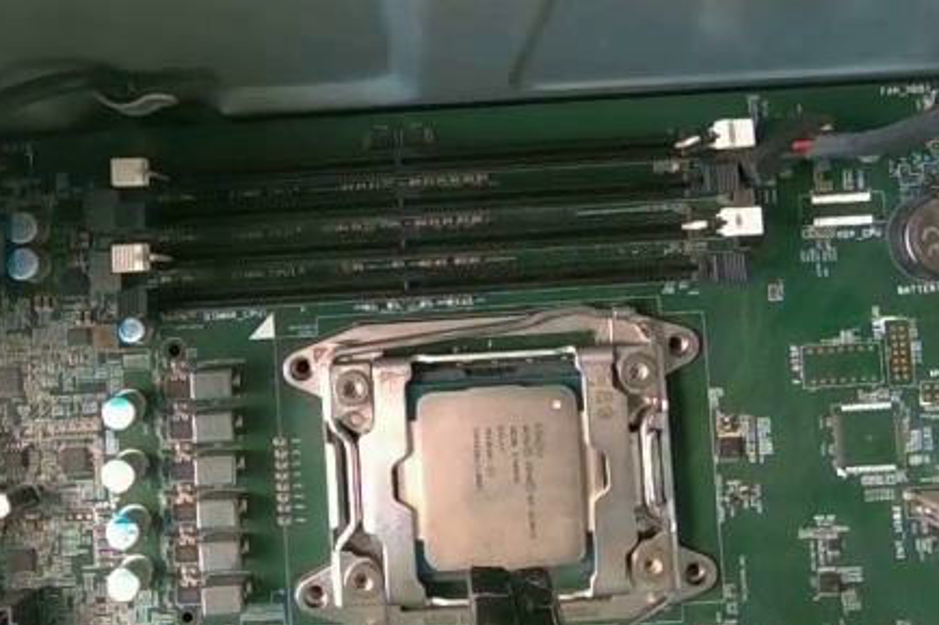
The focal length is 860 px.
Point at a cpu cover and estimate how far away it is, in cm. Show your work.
Pixel: (364, 450)
Opposite edges: (327, 483), (669, 464)
Size in pixels = sqrt((669 - 327)^2 + (483 - 464)^2) = 343 px
Physical size ≈ 8.2 cm
Depth = focal length * physical size / size in pixels = 860 * 8.2 / 343 = 20.6 cm
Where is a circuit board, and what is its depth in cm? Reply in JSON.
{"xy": [881, 556], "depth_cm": 20.9}
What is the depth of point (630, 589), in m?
0.202
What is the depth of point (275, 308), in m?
0.216
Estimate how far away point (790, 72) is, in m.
0.207
